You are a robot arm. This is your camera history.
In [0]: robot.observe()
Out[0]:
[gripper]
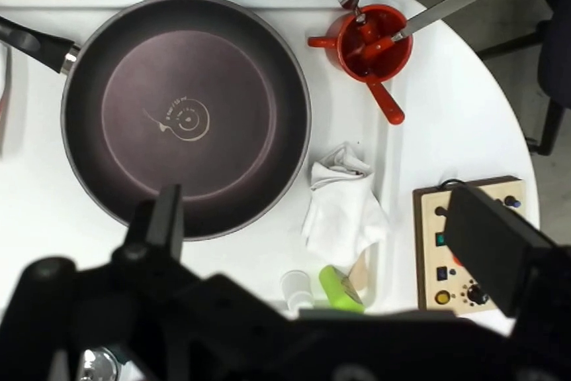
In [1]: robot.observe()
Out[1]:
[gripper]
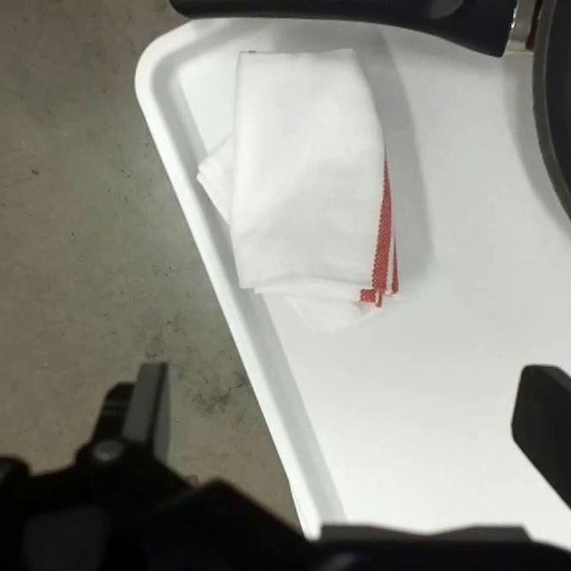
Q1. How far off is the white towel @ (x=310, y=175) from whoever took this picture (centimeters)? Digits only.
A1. 37.5

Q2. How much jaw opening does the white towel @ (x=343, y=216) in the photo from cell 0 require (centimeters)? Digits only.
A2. 12.0

